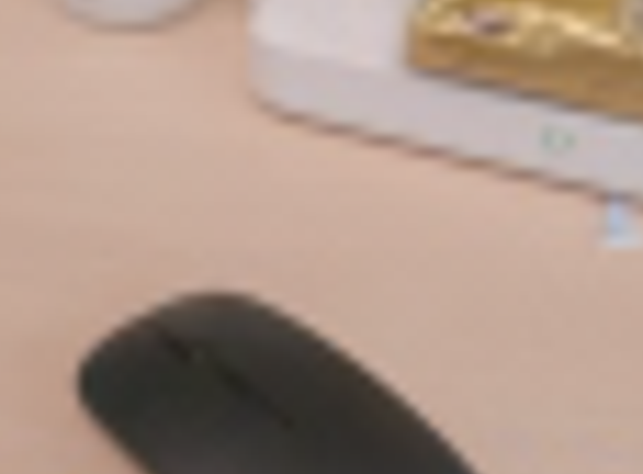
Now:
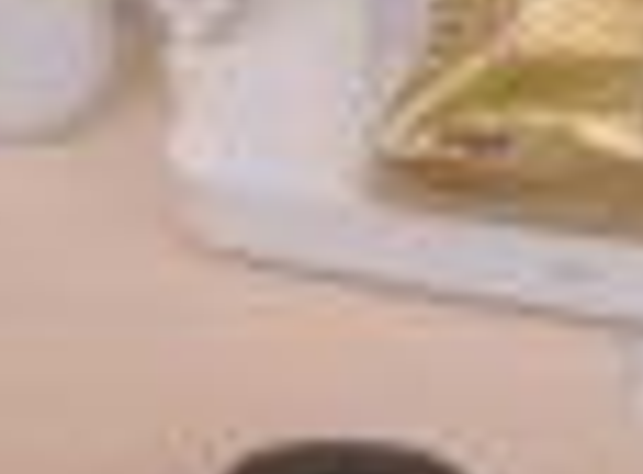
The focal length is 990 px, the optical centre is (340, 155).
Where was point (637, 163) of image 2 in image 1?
[606, 50]
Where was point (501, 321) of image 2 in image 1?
[500, 183]
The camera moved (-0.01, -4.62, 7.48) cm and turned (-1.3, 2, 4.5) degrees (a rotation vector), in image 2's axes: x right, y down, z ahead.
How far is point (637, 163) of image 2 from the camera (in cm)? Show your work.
Same point in image 1: (606, 50)
Lens distortion: too large to triangulate
Depth ≈ 22.4 cm
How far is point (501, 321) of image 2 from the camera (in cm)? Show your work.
Same point in image 1: (500, 183)
Lens distortion: small
With the camera's turn undone = (500, 183) rotated by (1.3, -2, -4.5) degrees = (466, 149)
Shift in y = 149 - 321 = -172 px
Pixels from centre = 149 - 155 = -6 px
Depth = (focal length · move down - pixels from centre · move ahead) / shift = (990 · (-4.62) - (-6) · 7.48) / (-172) = (-4573.8 - (-44.88)) / (-172) = -4528.92 / (-172) = 26.3 cm
